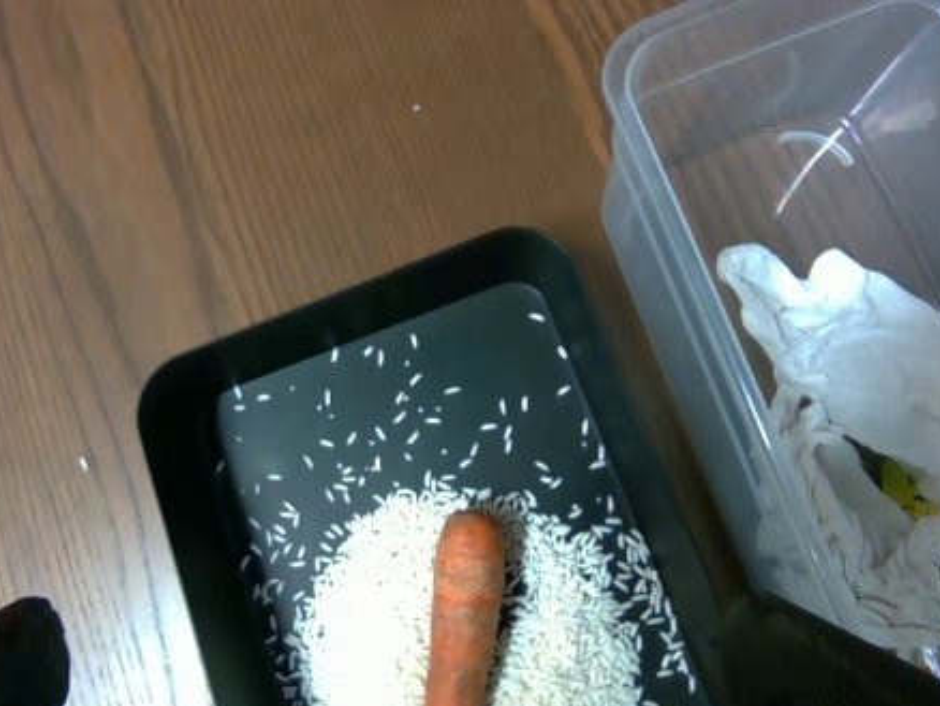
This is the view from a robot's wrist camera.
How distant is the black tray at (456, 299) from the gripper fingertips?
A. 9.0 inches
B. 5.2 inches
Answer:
A
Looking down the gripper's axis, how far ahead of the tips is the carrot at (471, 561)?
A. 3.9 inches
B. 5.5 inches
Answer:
B
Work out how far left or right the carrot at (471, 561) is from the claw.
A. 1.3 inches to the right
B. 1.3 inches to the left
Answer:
A
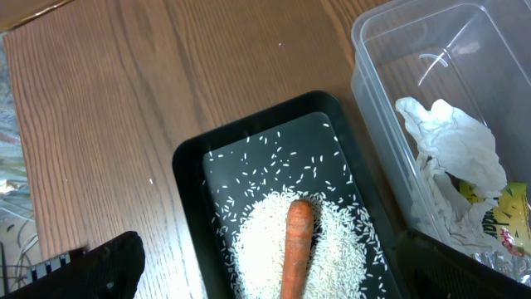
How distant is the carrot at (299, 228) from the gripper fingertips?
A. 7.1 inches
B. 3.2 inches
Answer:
A
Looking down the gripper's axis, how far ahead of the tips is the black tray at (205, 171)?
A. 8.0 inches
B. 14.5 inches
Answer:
A
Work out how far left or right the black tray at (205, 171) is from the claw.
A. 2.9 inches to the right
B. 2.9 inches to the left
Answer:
B
